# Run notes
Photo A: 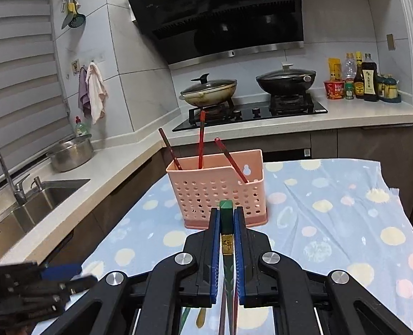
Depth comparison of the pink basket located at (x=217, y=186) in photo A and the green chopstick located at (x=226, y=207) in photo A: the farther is the pink basket.
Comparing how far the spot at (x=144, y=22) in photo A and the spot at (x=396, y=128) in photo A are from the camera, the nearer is the spot at (x=396, y=128) in photo A.
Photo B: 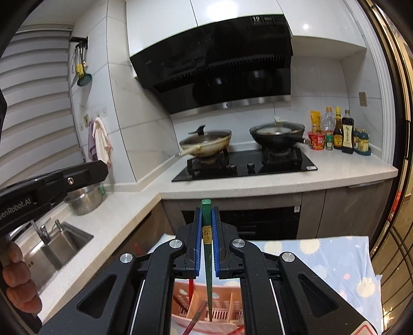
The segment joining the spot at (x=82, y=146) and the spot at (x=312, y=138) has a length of 154 cm.
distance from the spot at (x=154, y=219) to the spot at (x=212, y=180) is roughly 34 cm
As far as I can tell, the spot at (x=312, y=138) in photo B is 86 cm from the camera.
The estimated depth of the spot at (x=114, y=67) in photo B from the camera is 63 cm.
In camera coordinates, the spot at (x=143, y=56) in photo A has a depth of 115 cm.
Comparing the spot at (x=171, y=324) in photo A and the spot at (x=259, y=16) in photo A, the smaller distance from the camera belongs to the spot at (x=171, y=324) in photo A.
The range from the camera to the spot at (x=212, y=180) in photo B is 78 cm.
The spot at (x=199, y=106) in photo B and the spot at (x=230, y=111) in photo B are 23 cm apart.
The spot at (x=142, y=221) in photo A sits 54 cm from the camera.
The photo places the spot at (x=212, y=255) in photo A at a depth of 8 cm.
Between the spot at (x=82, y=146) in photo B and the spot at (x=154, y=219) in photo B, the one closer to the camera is the spot at (x=154, y=219) in photo B.
